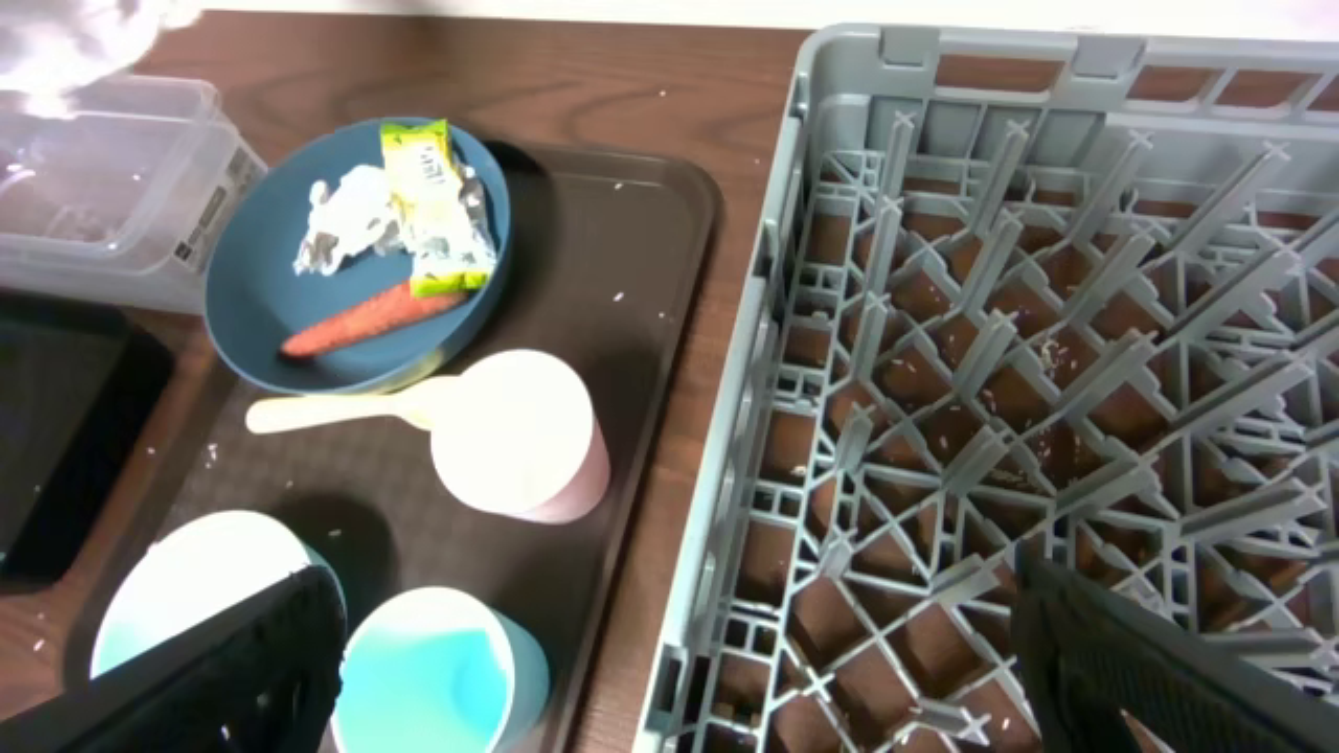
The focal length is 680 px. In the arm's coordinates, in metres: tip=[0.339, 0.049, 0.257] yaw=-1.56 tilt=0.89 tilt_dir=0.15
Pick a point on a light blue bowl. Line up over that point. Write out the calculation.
Light blue bowl: pixel (444, 672)
Where the gripper would land: (751, 679)
Gap right in the image: about -0.151 m
Gap up in the image: about 0.002 m
Image right, in the arm's axes = (cos(yaw), sin(yaw)) = (cos(-1.56), sin(-1.56)) = (0.011, -1.000)
Image up, in the arm's axes = (-sin(yaw), cos(yaw)) = (1.000, 0.011)
Move = gap right * image right + gap up * image up = -0.151 * (0.011, -1.000) + 0.002 * (1.000, 0.011) = (0.000, 0.151) m
Target = tip + move = (0.339, 0.049) + (0.000, 0.151) = (0.339, 0.200) m
Distance to move = sqrt(0.000^2 + 0.151^2) = 0.151 m
Lined up to begin with (within 0.02 m)? 0.151 >= 0.02, so no
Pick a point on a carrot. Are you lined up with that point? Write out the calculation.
Carrot: pixel (392, 310)
Where the gripper would land: (751, 679)
Gap right in the image: about -0.208 m
Gap up in the image: about 0.203 m
Image right, in the arm's axes = (cos(yaw), sin(yaw)) = (cos(-1.56), sin(-1.56)) = (0.011, -1.000)
Image up, in the arm's axes = (-sin(yaw), cos(yaw)) = (1.000, 0.011)
Move = gap right * image right + gap up * image up = -0.208 * (0.011, -1.000) + 0.203 * (1.000, 0.011) = (0.201, 0.210) m
Target = tip + move = (0.339, 0.049) + (0.201, 0.210) = (0.540, 0.259) m
Distance to move = sqrt(0.201^2 + 0.210^2) = 0.291 m
Lined up (within 0.02 m)? 0.291 >= 0.02, so no
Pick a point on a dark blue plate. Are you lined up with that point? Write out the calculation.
Dark blue plate: pixel (266, 302)
Where the gripper would land: (751, 679)
Gap right in the image: about -0.308 m
Gap up in the image: about 0.224 m
Image right, in the arm's axes = (cos(yaw), sin(yaw)) = (cos(-1.56), sin(-1.56)) = (0.011, -1.000)
Image up, in the arm's axes = (-sin(yaw), cos(yaw)) = (1.000, 0.011)
Move = gap right * image right + gap up * image up = -0.308 * (0.011, -1.000) + 0.224 * (1.000, 0.011) = (0.221, 0.310) m
Target = tip + move = (0.339, 0.049) + (0.221, 0.310) = (0.560, 0.359) m
Distance to move = sqrt(0.221^2 + 0.310^2) = 0.381 m
Lined up (within 0.02 m)? 0.381 >= 0.02, so no
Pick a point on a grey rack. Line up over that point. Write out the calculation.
Grey rack: pixel (1034, 375)
Where the gripper would land: (751, 679)
Gap right in the image: about 0.154 m
Gap up in the image: about 0.144 m
Image right, in the arm's axes = (cos(yaw), sin(yaw)) = (cos(-1.56), sin(-1.56)) = (0.011, -1.000)
Image up, in the arm's axes = (-sin(yaw), cos(yaw)) = (1.000, 0.011)
Move = gap right * image right + gap up * image up = 0.154 * (0.011, -1.000) + 0.144 * (1.000, 0.011) = (0.146, -0.152) m
Target = tip + move = (0.339, 0.049) + (0.146, -0.152) = (0.485, -0.103) m
Distance to move = sqrt(0.146^2 + (-0.152)^2) = 0.211 m
Lined up to begin with (within 0.02 m)? 0.211 >= 0.02, so no
